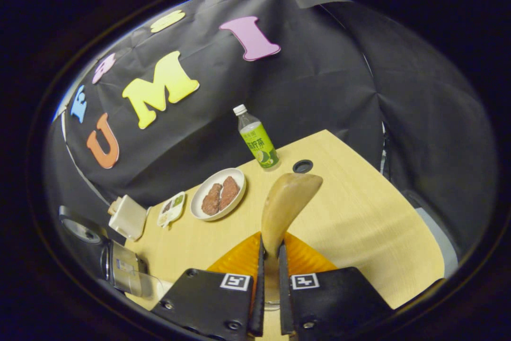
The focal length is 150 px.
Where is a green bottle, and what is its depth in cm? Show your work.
Pixel: (256, 139)
Edges: (244, 142), (266, 130)
Size in pixels = sqrt((266 - 244)^2 + (142 - 130)^2) = 25 px
Physical size: about 6.4 cm
Depth = focal length * physical size / size in pixels = 150 * 6.4 / 25 = 38.4 cm
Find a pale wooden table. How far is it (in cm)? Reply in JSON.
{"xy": [363, 222], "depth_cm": 20.7}
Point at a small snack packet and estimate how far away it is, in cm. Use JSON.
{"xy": [171, 209], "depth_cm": 49.2}
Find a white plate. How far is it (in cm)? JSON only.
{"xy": [218, 194], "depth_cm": 43.8}
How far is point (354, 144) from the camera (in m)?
0.70
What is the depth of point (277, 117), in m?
0.61
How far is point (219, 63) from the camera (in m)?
0.43
